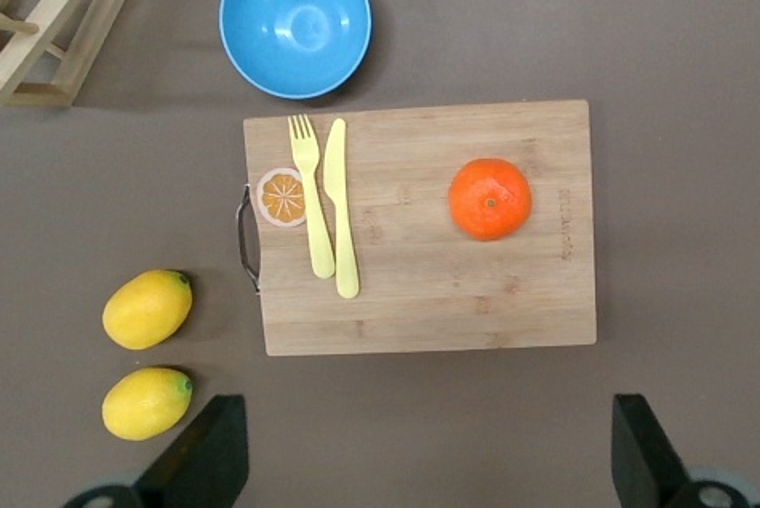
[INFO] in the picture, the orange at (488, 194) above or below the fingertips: above
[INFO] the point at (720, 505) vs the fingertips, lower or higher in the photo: lower
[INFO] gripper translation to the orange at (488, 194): 3 centimeters to the right, 1 centimeter up and 37 centimeters forward
